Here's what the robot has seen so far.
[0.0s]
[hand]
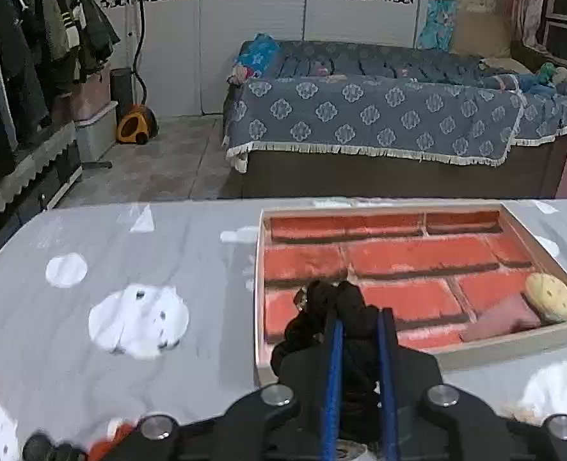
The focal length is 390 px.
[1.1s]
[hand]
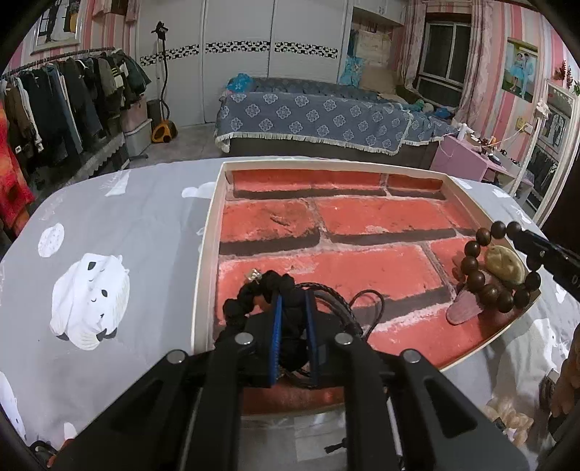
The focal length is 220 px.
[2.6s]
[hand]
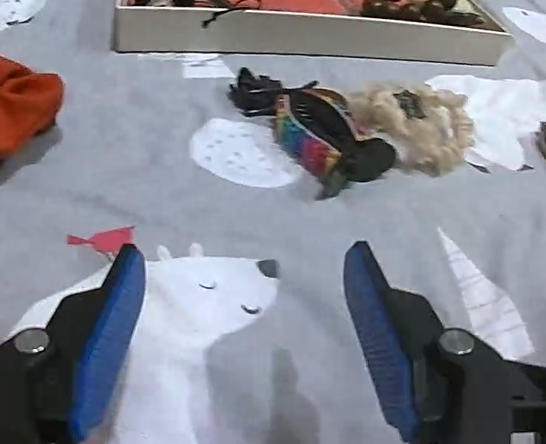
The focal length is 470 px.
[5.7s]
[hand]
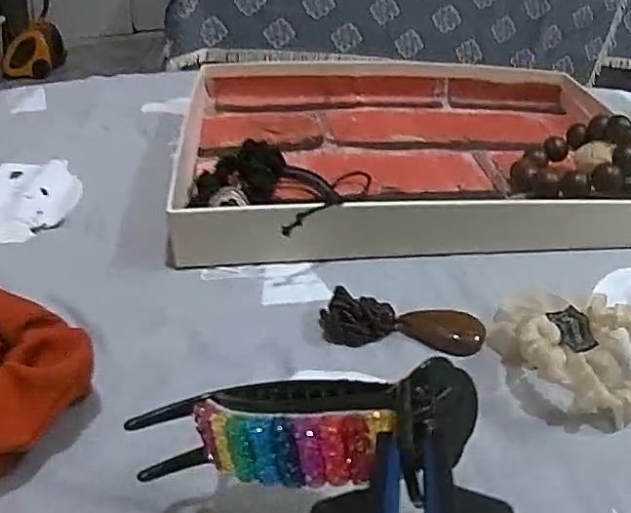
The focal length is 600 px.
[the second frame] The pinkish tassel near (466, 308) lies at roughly 0.140 m from the camera.
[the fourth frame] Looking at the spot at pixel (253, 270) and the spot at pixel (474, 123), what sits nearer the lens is the spot at pixel (253, 270).
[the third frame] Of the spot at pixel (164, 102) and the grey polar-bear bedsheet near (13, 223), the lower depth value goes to the grey polar-bear bedsheet near (13, 223).
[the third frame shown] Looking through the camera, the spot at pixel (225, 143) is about 0.253 m away.
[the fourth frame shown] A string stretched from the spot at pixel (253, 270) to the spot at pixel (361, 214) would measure 0.062 m.
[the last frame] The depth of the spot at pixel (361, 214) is 0.302 m.
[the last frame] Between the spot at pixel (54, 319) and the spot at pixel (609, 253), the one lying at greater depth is the spot at pixel (609, 253).
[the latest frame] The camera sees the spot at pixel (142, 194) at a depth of 0.372 m.
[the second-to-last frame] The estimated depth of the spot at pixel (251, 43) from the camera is 0.315 m.
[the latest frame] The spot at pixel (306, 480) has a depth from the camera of 0.131 m.
